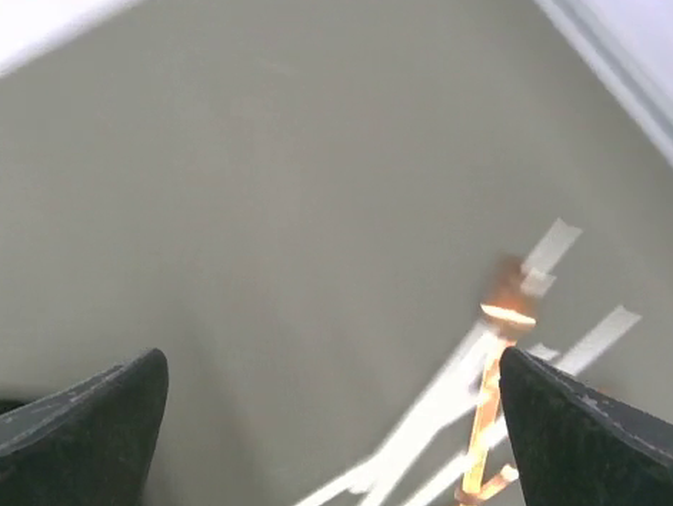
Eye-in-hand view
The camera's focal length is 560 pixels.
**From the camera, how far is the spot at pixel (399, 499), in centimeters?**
35.0 centimeters

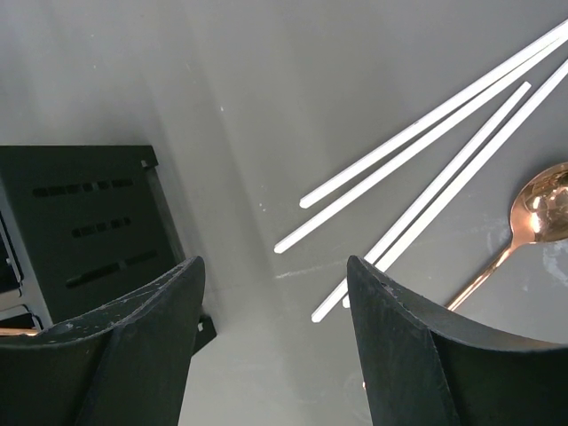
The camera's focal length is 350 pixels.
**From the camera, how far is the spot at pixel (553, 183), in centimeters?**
18.1 centimeters

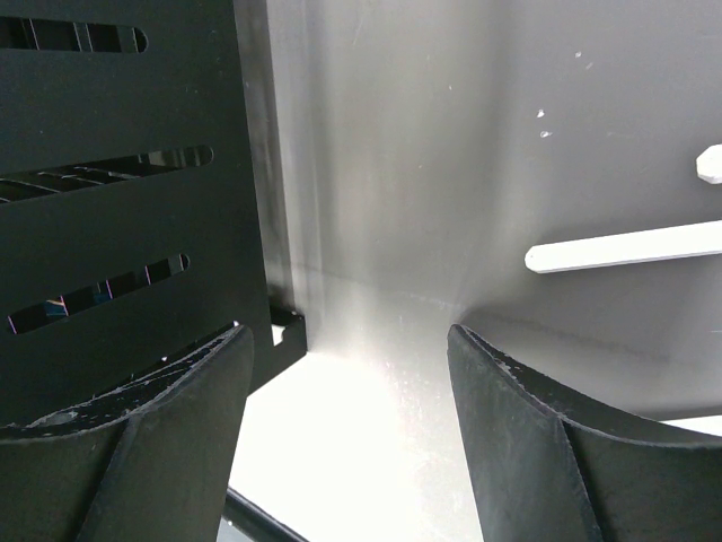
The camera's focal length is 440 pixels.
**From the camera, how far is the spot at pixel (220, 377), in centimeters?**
11.1 centimeters

